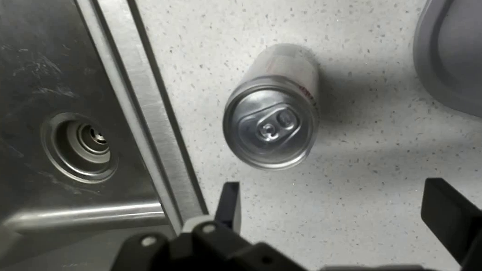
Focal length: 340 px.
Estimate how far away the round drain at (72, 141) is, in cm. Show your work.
Real span ≈ 11.7 cm
Edges: (54, 116), (101, 181)
Span in pixels = √((101 − 54)² + (181 − 116)²) = 80 px
Depth = focal length × real span ÷ span in pixels = 340 × 11.7 ÷ 80 = 49.7 cm
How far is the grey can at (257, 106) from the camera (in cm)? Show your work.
Real span ≈ 5.0 cm
Edges: (225, 106), (316, 106)
Span in pixels = 316 − 225 = 91 px
Depth = focal length × real span ÷ span in pixels = 340 × 5.0 ÷ 91 = 18.7 cm
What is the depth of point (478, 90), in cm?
26.3
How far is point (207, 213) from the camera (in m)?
0.362
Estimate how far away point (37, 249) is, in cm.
52.6
